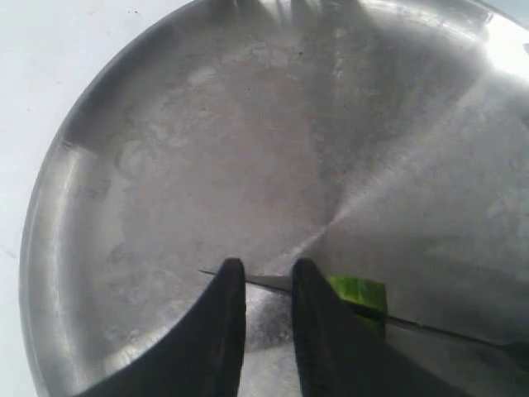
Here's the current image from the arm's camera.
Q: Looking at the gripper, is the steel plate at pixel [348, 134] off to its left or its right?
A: right
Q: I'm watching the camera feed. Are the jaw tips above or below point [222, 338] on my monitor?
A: above
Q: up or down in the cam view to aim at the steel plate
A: up
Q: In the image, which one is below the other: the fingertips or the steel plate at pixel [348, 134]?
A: the fingertips
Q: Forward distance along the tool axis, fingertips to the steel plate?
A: 94 millimetres
